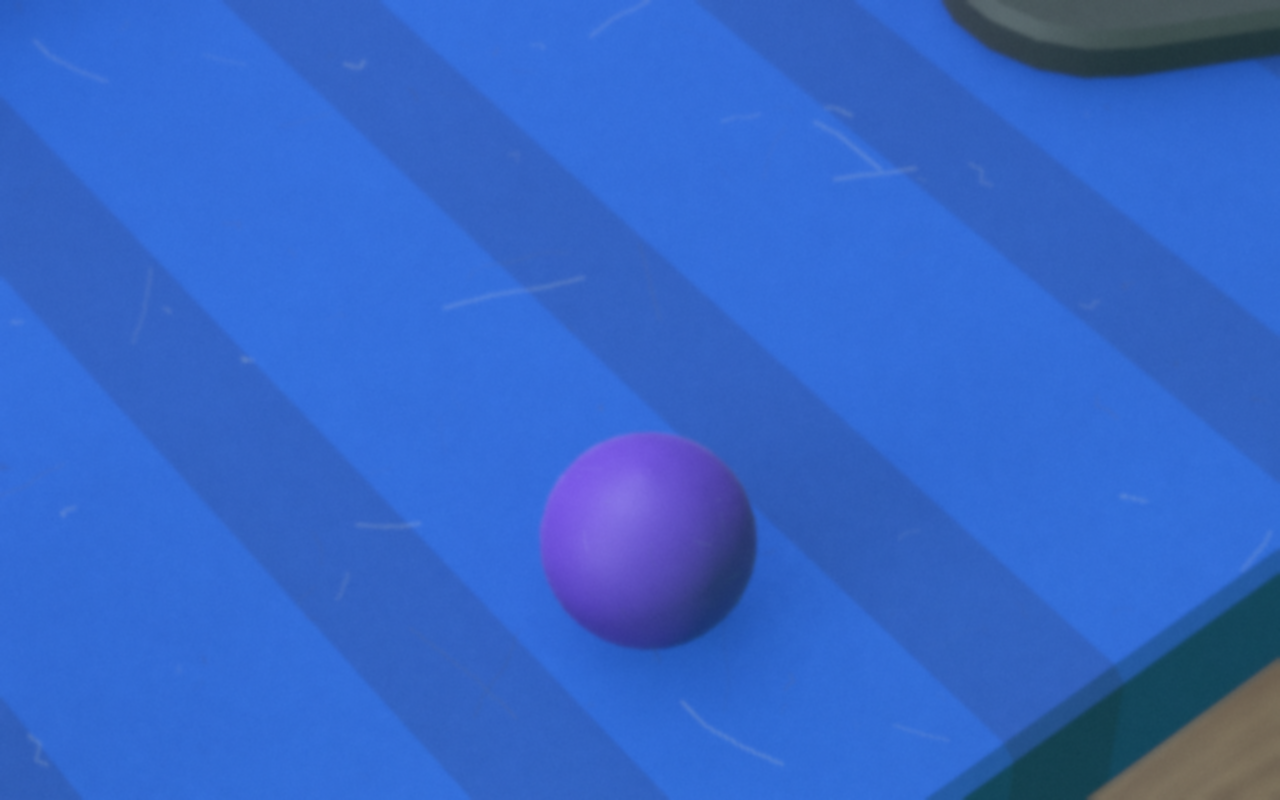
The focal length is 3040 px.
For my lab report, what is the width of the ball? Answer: 2.7 centimetres
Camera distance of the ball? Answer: 37.6 centimetres
